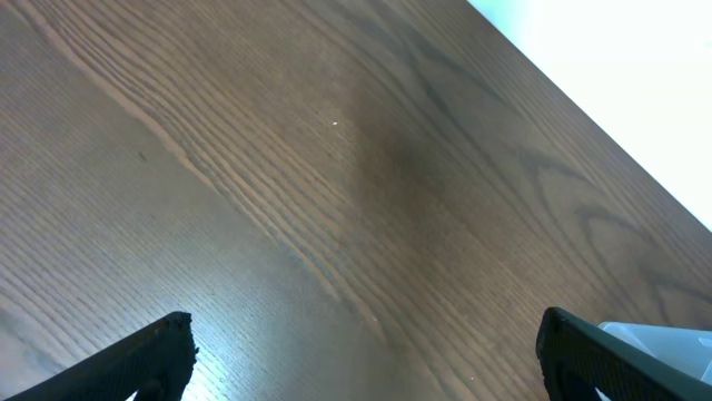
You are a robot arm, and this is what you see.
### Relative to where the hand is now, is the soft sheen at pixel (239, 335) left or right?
left

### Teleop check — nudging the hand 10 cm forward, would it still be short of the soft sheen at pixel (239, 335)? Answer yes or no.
yes

